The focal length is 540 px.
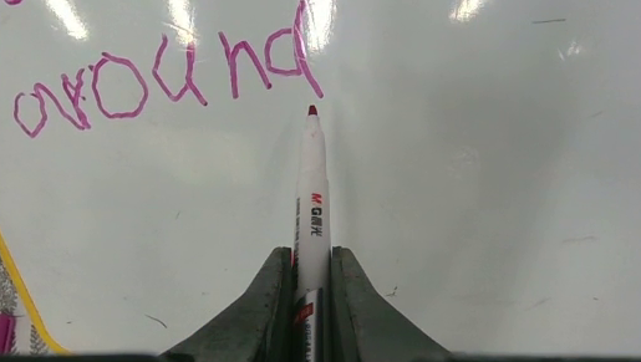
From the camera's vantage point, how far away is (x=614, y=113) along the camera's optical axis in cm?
20.9

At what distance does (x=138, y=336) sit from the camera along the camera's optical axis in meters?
0.304

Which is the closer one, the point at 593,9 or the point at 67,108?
the point at 593,9

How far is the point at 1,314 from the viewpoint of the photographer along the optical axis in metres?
0.362

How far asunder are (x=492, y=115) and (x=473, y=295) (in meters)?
0.092

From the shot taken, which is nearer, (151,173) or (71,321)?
(151,173)

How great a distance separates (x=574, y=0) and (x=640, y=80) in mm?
41

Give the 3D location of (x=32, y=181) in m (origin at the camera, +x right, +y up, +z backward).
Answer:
(-0.143, 0.000, -0.265)

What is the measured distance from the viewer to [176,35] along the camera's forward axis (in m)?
0.221

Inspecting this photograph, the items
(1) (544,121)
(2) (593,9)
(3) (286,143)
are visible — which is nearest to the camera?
(2) (593,9)

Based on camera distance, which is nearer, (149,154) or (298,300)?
(298,300)

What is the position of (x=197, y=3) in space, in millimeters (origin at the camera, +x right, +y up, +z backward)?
(-49, 70, -213)

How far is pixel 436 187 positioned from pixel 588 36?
82 millimetres

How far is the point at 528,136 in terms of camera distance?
0.716 ft

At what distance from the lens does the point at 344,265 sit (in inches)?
5.04

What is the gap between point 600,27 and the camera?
7.72 inches

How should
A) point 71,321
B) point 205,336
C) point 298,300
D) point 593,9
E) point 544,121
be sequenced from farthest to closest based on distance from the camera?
point 71,321 > point 544,121 > point 593,9 > point 298,300 > point 205,336

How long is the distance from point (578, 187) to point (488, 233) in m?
0.042

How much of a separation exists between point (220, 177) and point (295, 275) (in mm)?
129

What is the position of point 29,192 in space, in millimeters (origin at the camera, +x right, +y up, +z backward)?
(-147, -6, -268)

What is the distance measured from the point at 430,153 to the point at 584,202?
0.069 m

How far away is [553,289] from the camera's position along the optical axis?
25.1cm

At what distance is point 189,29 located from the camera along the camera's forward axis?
0.219 metres
